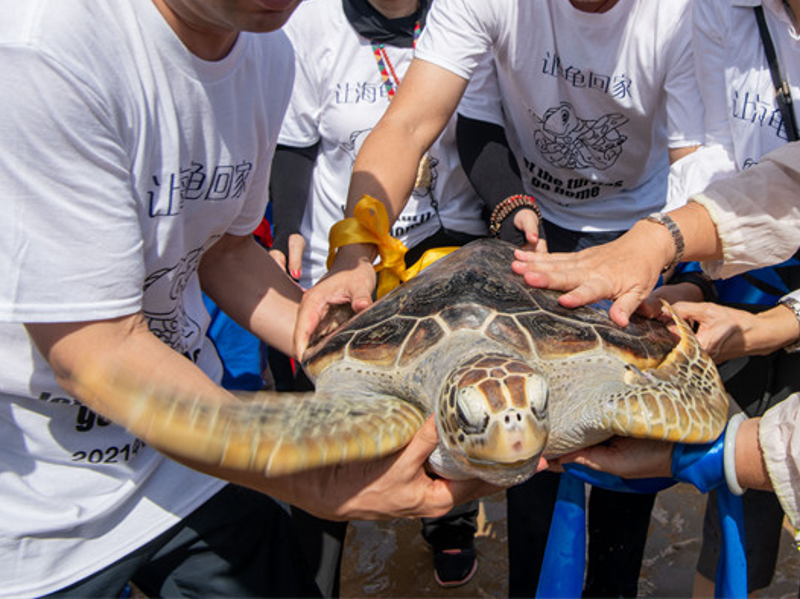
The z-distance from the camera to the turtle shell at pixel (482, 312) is 1.0 metres.
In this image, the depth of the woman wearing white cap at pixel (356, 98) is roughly 1.5 metres.
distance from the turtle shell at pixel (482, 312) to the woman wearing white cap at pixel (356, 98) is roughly 0.6 metres
